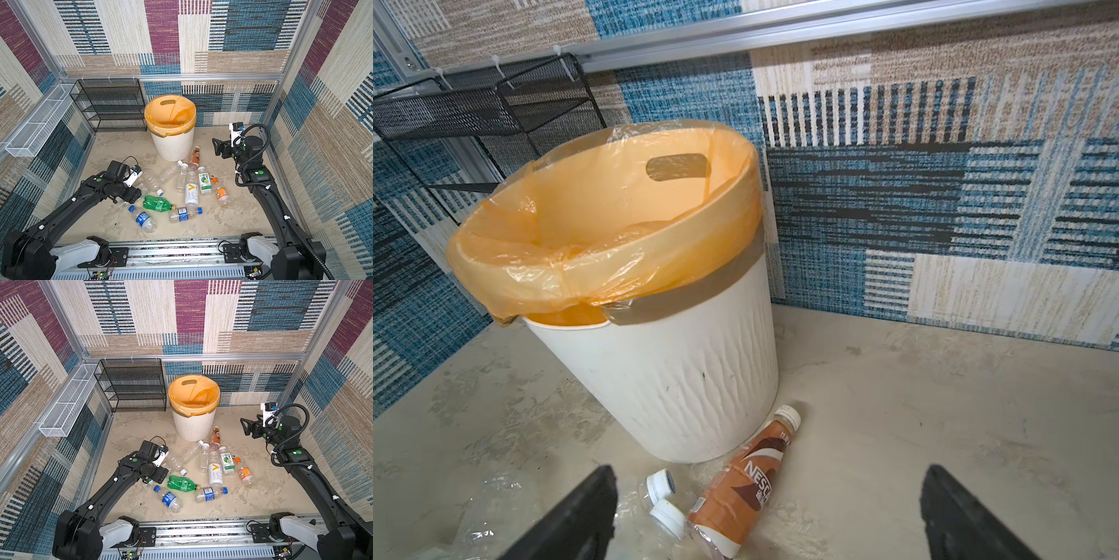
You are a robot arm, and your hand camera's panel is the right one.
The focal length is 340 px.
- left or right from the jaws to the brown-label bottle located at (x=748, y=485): left
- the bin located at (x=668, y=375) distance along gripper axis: 18 centimeters
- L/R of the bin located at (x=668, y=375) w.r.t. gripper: left
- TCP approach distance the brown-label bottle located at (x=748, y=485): 16 centimeters
